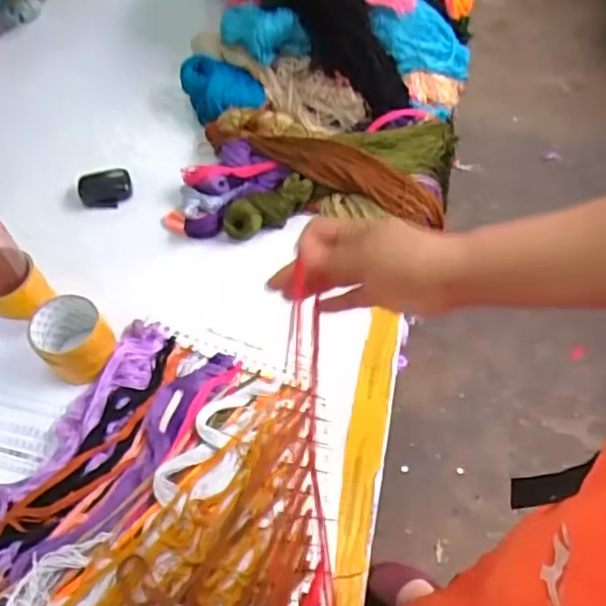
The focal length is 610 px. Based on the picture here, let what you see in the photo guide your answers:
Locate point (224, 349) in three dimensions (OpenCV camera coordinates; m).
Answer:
(-0.100, 0.060, 0.772)

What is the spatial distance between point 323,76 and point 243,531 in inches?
26.81

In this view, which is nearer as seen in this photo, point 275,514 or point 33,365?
point 275,514

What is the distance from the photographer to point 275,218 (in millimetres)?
866

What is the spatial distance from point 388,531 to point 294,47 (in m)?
0.941

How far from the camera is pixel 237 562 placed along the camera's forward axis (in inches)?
23.99

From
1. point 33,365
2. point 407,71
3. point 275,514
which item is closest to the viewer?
point 275,514

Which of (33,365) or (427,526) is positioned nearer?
(33,365)

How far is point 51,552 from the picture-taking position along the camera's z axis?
0.584 meters

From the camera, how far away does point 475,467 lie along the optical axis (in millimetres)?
1365

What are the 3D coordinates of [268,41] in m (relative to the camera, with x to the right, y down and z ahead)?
(-0.054, -0.414, 0.962)

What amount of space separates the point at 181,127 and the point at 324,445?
0.619m

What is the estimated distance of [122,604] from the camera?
56.2cm

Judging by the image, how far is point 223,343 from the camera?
77.6 cm

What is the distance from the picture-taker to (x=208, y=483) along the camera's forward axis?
2.127 feet

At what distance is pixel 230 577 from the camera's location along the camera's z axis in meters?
0.600

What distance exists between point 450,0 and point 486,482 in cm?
97.3

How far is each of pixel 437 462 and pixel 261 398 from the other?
0.777 metres

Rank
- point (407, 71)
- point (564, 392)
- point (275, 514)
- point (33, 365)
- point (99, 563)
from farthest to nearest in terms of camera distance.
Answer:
point (564, 392), point (407, 71), point (33, 365), point (275, 514), point (99, 563)

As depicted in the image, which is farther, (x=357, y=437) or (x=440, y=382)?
(x=440, y=382)

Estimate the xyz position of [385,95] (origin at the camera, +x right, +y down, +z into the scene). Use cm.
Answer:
(14.1, -35.7, 104.5)

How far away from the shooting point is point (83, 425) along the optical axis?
695 millimetres

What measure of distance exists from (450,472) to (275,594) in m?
0.835
